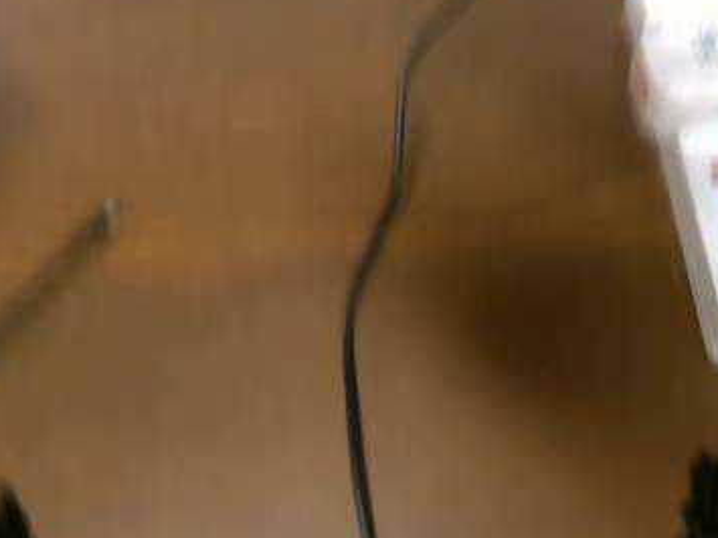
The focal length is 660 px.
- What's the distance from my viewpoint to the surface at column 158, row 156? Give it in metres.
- 0.365 metres
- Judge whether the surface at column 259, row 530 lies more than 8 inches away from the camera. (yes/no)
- yes
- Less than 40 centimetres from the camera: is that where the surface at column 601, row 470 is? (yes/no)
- yes
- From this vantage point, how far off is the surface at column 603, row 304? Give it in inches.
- 11.9 inches
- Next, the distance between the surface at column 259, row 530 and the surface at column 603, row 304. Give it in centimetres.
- 18.6 centimetres
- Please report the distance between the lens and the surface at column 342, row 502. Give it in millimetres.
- 284 millimetres
